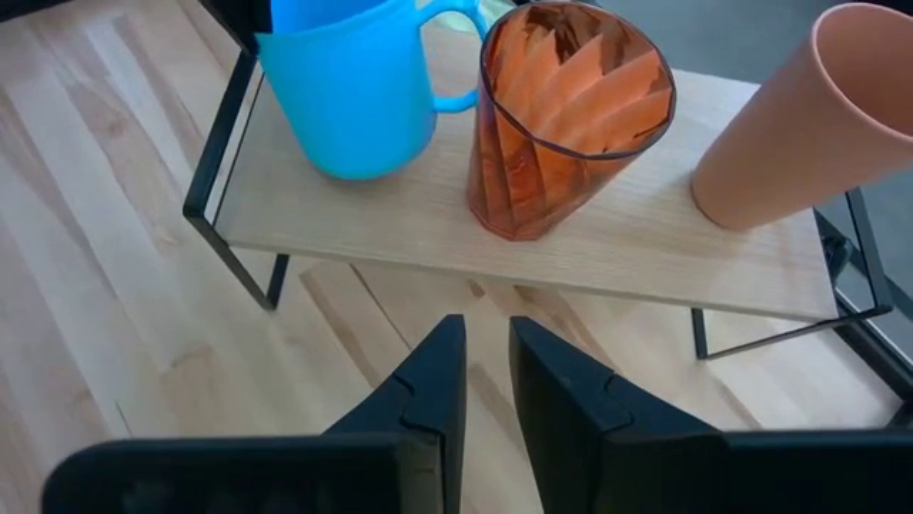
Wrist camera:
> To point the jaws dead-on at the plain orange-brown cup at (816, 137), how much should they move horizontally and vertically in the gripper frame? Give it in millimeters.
Move the gripper 166 millimeters right and 31 millimeters up.
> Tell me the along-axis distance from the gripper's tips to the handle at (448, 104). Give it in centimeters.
About 18.9 centimeters along the axis.
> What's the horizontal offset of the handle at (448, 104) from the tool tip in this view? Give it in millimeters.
Roughly 15 millimeters left.
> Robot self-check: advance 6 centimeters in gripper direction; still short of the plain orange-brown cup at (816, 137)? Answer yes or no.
yes
